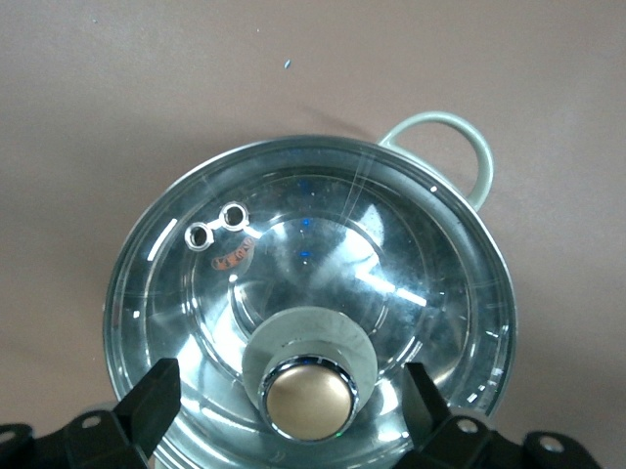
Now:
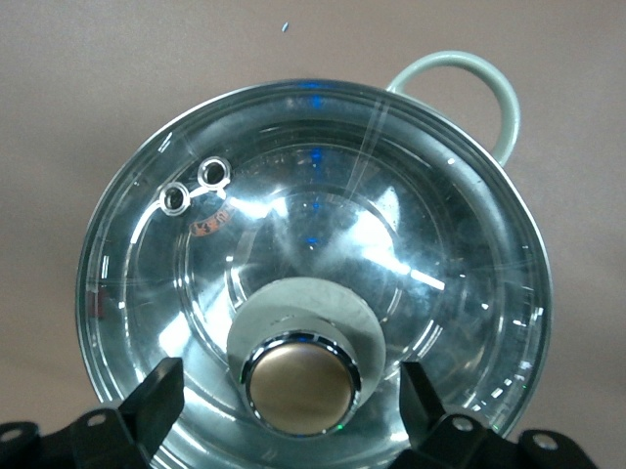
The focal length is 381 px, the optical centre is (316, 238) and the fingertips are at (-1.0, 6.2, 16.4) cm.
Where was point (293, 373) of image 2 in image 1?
[302, 390]
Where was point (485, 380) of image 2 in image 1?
[462, 386]
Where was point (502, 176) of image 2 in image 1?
[477, 221]
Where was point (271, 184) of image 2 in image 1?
[273, 209]
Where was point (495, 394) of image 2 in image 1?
[470, 399]
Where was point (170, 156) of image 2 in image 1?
[192, 195]
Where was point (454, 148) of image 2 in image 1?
[437, 193]
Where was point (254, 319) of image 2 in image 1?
[267, 342]
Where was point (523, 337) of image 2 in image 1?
[495, 347]
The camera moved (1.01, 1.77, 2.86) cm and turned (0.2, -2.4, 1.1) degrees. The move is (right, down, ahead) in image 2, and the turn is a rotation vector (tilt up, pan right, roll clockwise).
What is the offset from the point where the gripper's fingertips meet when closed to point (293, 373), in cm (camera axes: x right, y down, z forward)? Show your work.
In image 1: (302, 390)
Lens distortion: small
Without the rotation = (302, 390) rotated by (-0.2, 2.4, -1.1) degrees = (321, 392)
Shift in x = 321 - 293 = 28 px
Pixels from centre = 321 - 316 = 5 px
Depth = (focal length * move right - pixels from centre * move ahead) / shift = (381 * 1.01 - 5 * 2.86) / 28 = (384.81 - 14.3) / 28 = 370.51 / 28 = 13.2 cm
Right of the camera = (x - centre x) * depth / focal length = (293 - 316) * 13.2 / 381 = -0.8 cm
Down from the camera = (y - centre y) * depth / focal length = (373 - 238) * 13.2 / 381 = 4.7 cm
Offset = (right, down, depth) - fingertips = (-0.8, 4.7, 13.2) - (-1.0, 6.2, 16.4) = (0.2, -1.5, -3.2) cm
Would closing now pinch that exact spot? maybe
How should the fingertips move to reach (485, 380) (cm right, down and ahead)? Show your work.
In image 1: (462, 386)
Lens distortion: small
Without the rotation = (462, 386) rotated by (-0.2, 2.4, -1.1) degrees = (484, 387)
Shift in y = 387 - 380 = 7 px, too small to triangulate
Depth by eye ≈ 18.8 cm
Right of the camera ≈ 8.5 cm
Down from the camera ≈ 7.1 cm
Offset = (right, down, depth) - fingertips = (8.5, 7.1, 18.8) - (-1.0, 6.2, 16.4) = (9.5, 0.9, 2.4) cm
Would closing now pinch that exact spot? no
